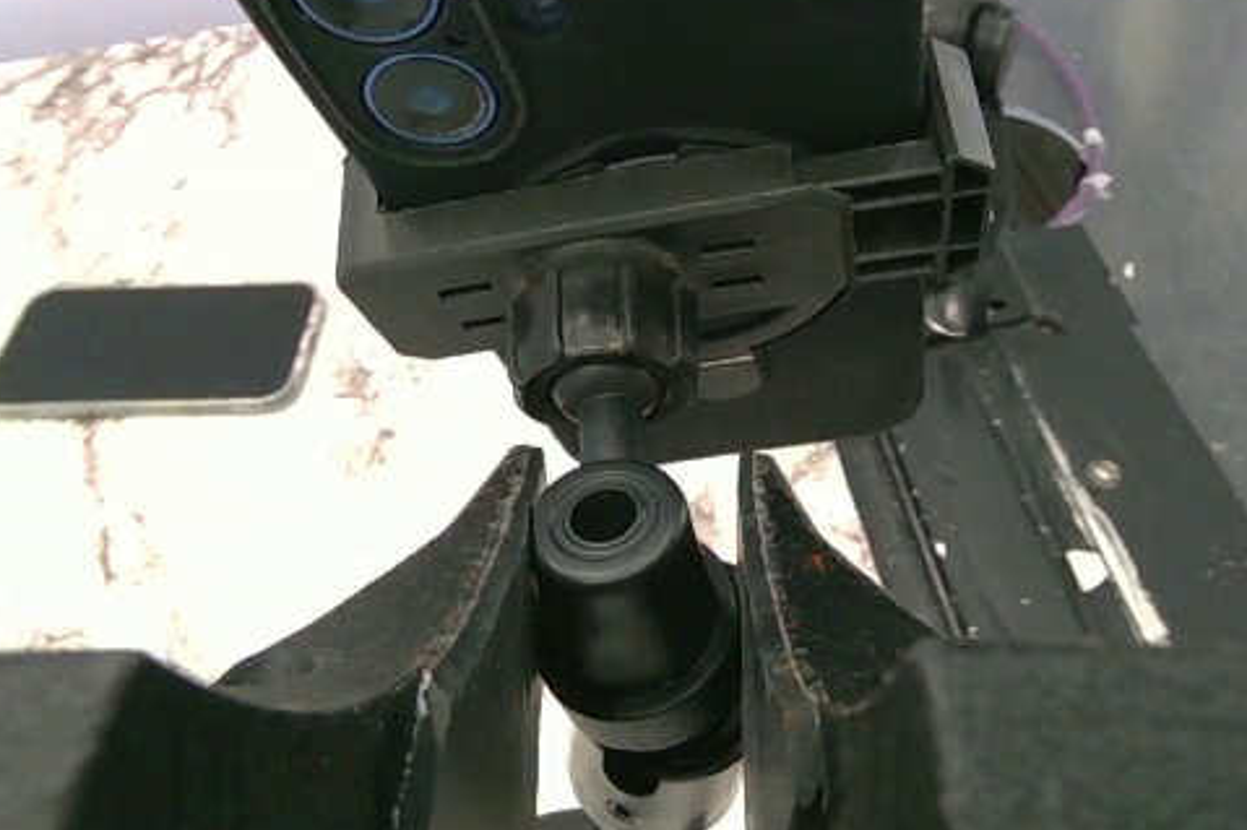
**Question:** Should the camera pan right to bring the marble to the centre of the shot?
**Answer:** No.

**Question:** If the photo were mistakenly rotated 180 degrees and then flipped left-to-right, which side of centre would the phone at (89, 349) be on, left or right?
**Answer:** Left.

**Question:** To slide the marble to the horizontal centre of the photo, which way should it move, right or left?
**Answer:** Right.

